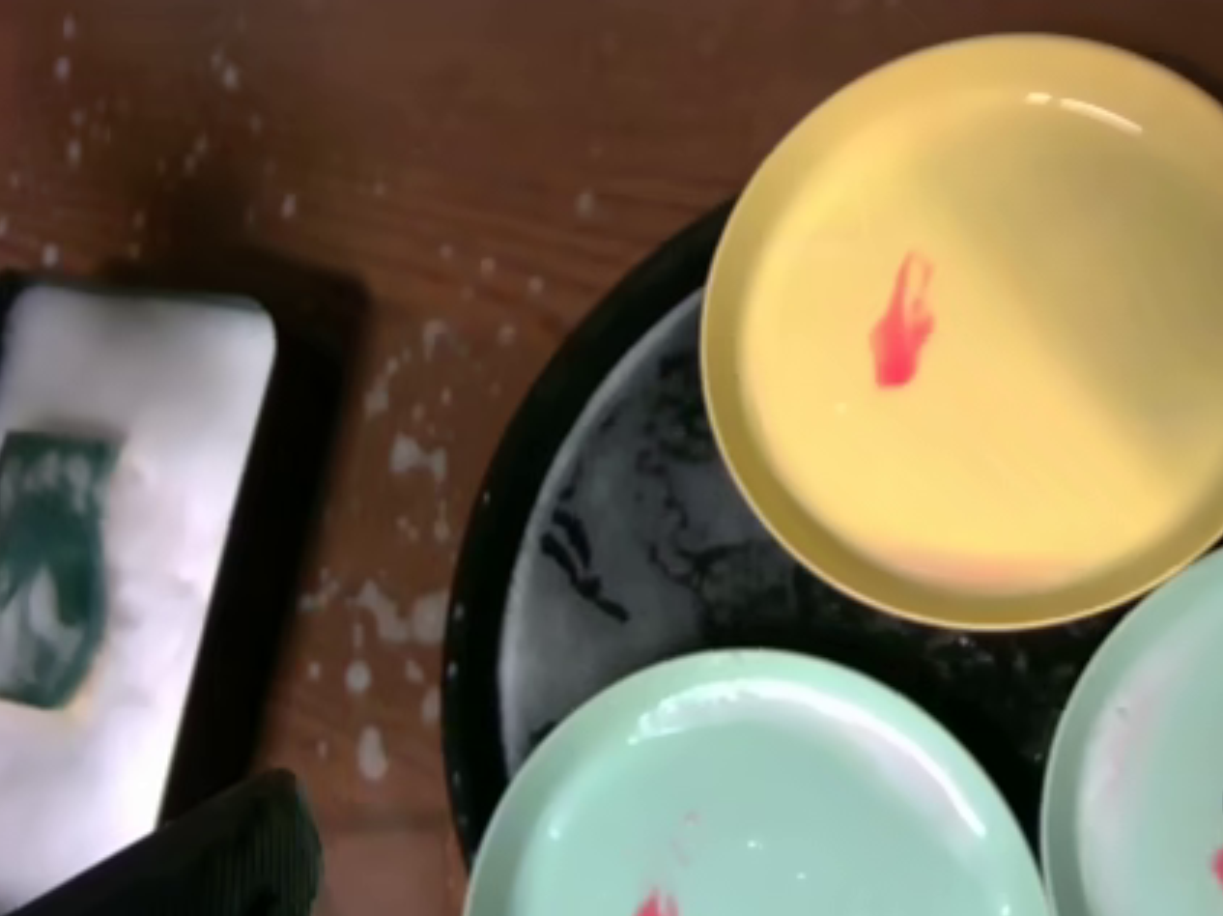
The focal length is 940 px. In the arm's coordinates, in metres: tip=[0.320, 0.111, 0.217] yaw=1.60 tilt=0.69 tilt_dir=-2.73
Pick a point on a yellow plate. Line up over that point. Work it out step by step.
Yellow plate: pixel (1009, 334)
Spot straight below the gripper: (948, 730)
Offset right in the picture ≈ 0.024 m
Offset up in the picture ≈ 0.124 m
Picture right, in the arm's axes = (cos(yaw), sin(yaw)) = (cos(1.60), sin(1.60)) = (-0.029, 1.000)
Picture up, in the arm's axes = (-sin(yaw), cos(yaw)) = (-1.000, -0.029)
Move = offset right × picture right + offset up × picture up = 0.024 × (-0.029, 1.000) + 0.124 × (-1.000, -0.029) = (-0.125, 0.020) m
New position = tip + move = (0.320, 0.111) + (-0.125, 0.020) = (0.195, 0.131) m
Length of the move = √((-0.125)² + 0.020²) = 0.127 m
Already lined up (within 0.02 m)? 0.127 ≥ 0.02, so no
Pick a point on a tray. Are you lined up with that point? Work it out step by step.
Tray: pixel (604, 575)
Spot straight below the gripper: (948, 730)
Offset right in the picture ≈ -0.126 m
Offset up in the picture ≈ 0.053 m
Picture right, in the arm's axes = (cos(yaw), sin(yaw)) = (cos(1.60), sin(1.60)) = (-0.029, 1.000)
Picture up, in the arm's axes = (-sin(yaw), cos(yaw)) = (-1.000, -0.029)
Move = offset right × picture right + offset up × picture up = -0.126 × (-0.029, 1.000) + 0.053 × (-1.000, -0.029) = (-0.049, -0.128) m
New position = tip + move = (0.320, 0.111) + (-0.049, -0.128) = (0.271, -0.017) m
Length of the move = √((-0.049)² + (-0.128)²) = 0.137 m
Lined up (within 0.02 m)? 0.137 ≥ 0.02, so no
